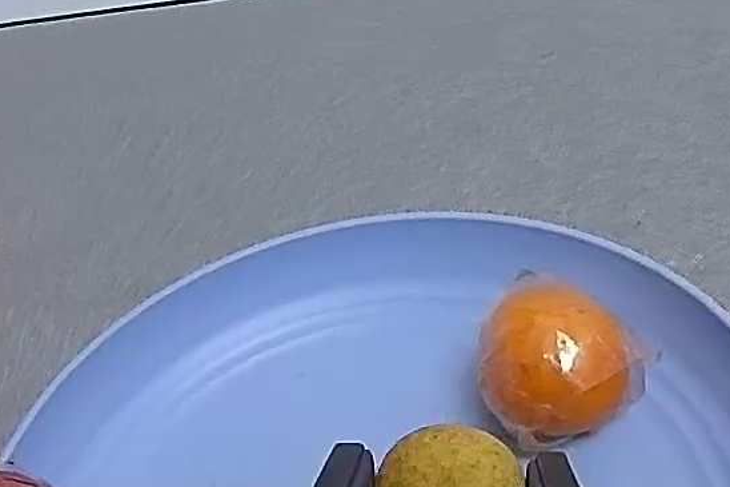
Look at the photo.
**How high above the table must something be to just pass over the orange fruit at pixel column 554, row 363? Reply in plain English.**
It reaches 3.7 cm.

